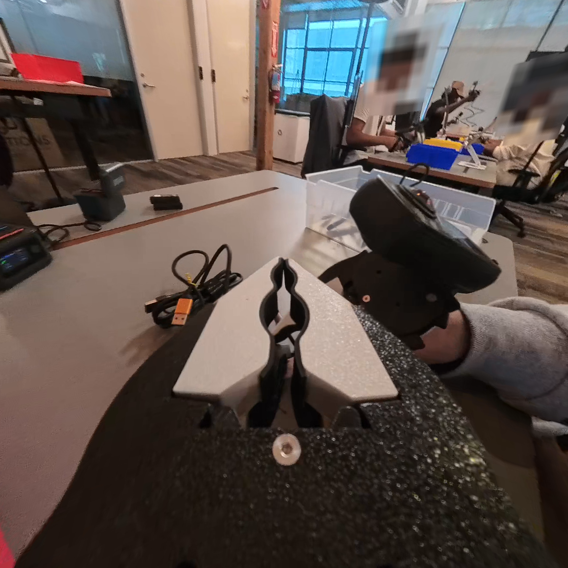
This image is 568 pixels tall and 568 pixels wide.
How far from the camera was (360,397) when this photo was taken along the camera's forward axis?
0.064m

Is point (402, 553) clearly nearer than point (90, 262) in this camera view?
Yes

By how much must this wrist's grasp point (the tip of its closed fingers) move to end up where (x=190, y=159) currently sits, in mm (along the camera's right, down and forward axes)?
(-1536, -2034, 3782)

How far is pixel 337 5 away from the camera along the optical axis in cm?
420.5

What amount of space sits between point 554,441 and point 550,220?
14.743ft

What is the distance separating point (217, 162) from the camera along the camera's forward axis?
155.09 inches

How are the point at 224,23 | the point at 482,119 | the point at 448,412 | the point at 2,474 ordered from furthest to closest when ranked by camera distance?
1. the point at 482,119
2. the point at 224,23
3. the point at 2,474
4. the point at 448,412

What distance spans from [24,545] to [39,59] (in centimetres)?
200.8

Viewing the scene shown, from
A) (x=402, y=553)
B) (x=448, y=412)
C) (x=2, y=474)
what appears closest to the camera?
(x=402, y=553)

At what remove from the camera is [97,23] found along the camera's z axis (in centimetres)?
262.6

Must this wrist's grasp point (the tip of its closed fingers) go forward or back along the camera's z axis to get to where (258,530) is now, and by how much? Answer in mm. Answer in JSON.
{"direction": "back", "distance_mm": 113}

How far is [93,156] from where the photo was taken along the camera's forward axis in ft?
5.159

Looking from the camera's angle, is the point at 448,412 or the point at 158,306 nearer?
the point at 448,412

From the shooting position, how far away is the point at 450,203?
47.3cm

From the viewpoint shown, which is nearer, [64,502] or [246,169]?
[64,502]

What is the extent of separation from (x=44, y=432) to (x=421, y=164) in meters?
1.791

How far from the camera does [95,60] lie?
8.954 ft

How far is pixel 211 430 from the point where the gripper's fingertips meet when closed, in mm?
111

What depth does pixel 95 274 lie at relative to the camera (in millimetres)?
319

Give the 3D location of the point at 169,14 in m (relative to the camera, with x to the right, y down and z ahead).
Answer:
(-1.463, -3.463, 3.057)

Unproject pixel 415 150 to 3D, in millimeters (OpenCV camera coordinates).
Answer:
(864, -882, 1569)

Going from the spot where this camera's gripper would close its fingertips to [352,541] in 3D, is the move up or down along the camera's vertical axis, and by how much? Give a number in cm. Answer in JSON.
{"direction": "down", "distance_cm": 5.7}

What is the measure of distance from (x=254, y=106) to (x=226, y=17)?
4.093 ft

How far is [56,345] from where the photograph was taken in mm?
228

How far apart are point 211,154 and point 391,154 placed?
3.535m

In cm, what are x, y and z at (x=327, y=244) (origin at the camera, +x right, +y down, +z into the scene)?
(8.4, -7.5, 45.3)

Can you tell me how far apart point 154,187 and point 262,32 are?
2.255 meters
